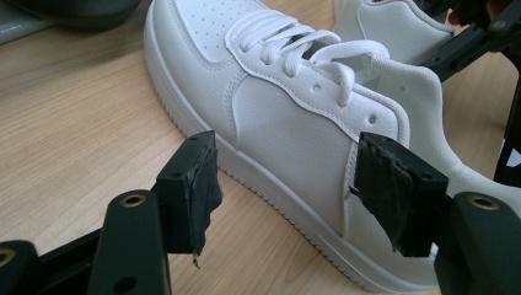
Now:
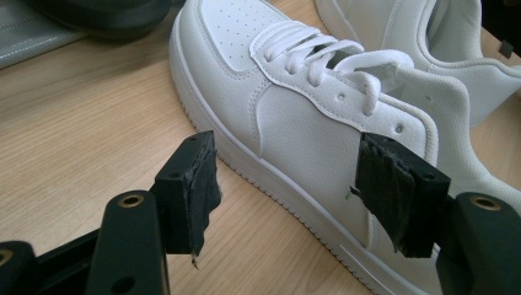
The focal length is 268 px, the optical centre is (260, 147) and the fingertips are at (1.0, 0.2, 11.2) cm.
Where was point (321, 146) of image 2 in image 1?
[297, 138]
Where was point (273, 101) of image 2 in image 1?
[249, 92]
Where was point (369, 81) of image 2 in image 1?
[343, 72]
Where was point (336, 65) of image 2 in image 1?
[312, 56]
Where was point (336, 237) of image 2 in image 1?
[314, 228]
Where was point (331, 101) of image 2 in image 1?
[306, 92]
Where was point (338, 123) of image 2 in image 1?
[314, 114]
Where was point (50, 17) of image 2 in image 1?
[14, 5]
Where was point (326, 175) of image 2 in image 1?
[303, 167]
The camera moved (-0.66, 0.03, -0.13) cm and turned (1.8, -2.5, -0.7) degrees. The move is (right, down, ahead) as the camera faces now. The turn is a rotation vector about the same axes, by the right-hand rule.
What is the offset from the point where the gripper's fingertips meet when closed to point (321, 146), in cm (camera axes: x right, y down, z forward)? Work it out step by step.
Match in image 1: (297, 138)
Lens distortion: small
Corrected for the turn = (297, 138) rotated by (-1.8, 2.5, 0.7) degrees = (309, 147)
Shift in x = 309 - 321 = -12 px
Pixels from centre = 309 - 260 = 49 px
Depth = (focal length * move right - pixels from centre * move ahead) / shift = (268 * (-0.66) - 49 * (-0.13)) / (-12) = (-176.88 - (-6.37)) / (-12) = -170.51 / (-12) = 14.2 cm
Right of the camera = (x - centre x) * depth / focal length = (321 - 260) * 14.2 / 268 = 3.2 cm
Down from the camera = (y - centre y) * depth / focal length = (146 - 147) * 14.2 / 268 = -0.1 cm
Offset = (right, down, depth) - fingertips = (3.2, -0.1, 14.2) - (1.0, 0.2, 11.2) = (2.2, -0.3, 3.0) cm
Between the fingers? no
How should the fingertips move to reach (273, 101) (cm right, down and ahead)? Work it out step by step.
Match in image 1: (249, 92)
Lens distortion: small
Corrected for the turn = (249, 92) rotated by (-1.8, 2.5, 0.7) degrees = (261, 101)
Shift in x = 261 - 273 = -12 px
Pixels from centre = 261 - 260 = 1 px
Depth = (focal length * move right - pixels from centre * move ahead) / shift = (268 * (-0.66) - 1 * (-0.13)) / (-12) = (-176.88 - (-0.13)) / (-12) = -176.75 / (-12) = 14.7 cm
Right of the camera = (x - centre x) * depth / focal length = (273 - 260) * 14.7 / 268 = 0.7 cm
Down from the camera = (y - centre y) * depth / focal length = (101 - 147) * 14.7 / 268 = -2.5 cm
Offset = (right, down, depth) - fingertips = (0.7, -2.5, 14.7) - (1.0, 0.2, 11.2) = (-0.3, -2.7, 3.5) cm
Between the fingers? no
